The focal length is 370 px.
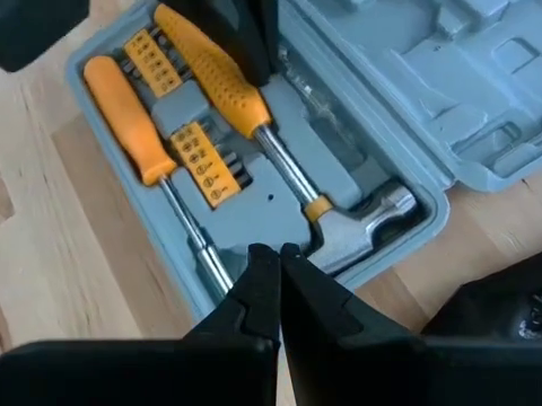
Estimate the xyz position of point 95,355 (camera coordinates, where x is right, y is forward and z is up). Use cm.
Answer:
(-1.6, 3.3, -1.4)

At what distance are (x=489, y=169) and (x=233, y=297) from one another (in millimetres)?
138

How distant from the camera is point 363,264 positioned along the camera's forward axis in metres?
0.16

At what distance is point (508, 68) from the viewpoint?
18.3 centimetres

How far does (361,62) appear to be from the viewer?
180 millimetres

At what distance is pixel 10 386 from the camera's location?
3.3 cm

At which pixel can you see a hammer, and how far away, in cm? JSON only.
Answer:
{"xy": [269, 142], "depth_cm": 18.1}

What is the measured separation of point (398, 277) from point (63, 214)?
0.19 metres

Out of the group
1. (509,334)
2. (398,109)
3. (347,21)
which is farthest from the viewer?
(347,21)

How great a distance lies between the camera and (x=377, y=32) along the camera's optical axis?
19.2 cm

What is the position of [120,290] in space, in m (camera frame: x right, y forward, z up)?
(-0.085, 0.201, -0.049)

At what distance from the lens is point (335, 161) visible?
0.570 feet

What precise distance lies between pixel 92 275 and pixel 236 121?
12.2 cm

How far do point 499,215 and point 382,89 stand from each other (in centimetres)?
7.9

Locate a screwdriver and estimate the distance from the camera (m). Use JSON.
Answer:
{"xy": [139, 147], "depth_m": 0.187}

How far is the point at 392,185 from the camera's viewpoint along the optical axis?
0.17m

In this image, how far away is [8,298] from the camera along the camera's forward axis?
213 mm

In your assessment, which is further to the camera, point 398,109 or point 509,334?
point 398,109

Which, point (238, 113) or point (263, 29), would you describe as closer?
point (263, 29)

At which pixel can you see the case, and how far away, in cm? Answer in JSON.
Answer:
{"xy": [258, 169], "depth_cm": 18.0}
